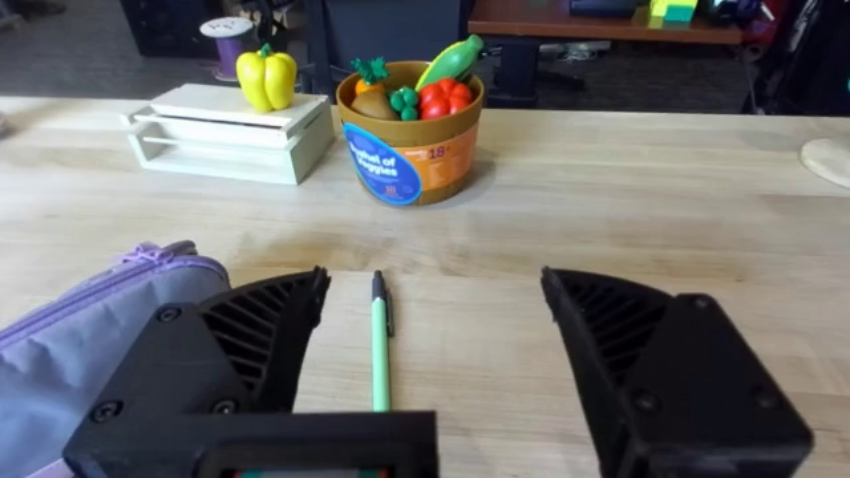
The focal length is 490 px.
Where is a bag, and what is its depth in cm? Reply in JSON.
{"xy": [67, 344], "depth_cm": 25.2}
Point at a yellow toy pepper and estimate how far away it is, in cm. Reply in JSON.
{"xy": [267, 68], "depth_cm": 48.4}
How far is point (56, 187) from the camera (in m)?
0.51
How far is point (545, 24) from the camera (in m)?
1.36
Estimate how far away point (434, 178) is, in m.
0.45
